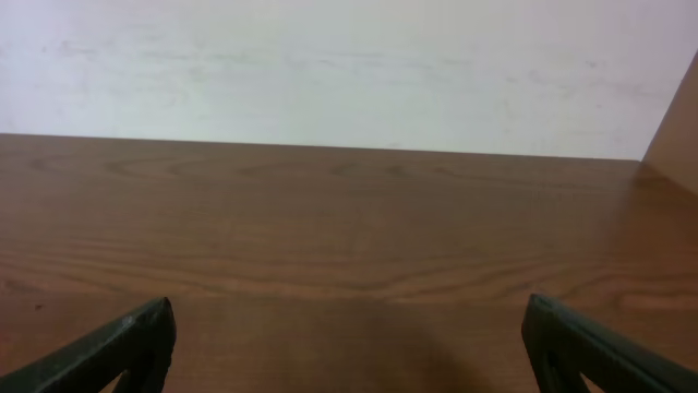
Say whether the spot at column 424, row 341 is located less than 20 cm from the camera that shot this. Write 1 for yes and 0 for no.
0
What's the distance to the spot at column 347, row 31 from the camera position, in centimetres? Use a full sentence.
The depth of the spot at column 347, row 31 is 51.4 cm.
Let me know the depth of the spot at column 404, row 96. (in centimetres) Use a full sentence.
The spot at column 404, row 96 has a depth from the camera of 56.2 cm.
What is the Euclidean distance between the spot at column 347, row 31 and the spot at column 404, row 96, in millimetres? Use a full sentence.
The Euclidean distance from the spot at column 347, row 31 to the spot at column 404, row 96 measures 131 mm.
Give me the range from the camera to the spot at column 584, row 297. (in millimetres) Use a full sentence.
The depth of the spot at column 584, row 297 is 341 mm.
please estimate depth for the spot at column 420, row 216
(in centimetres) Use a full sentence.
Measured from the camera, the spot at column 420, row 216 is 44.6 cm away.
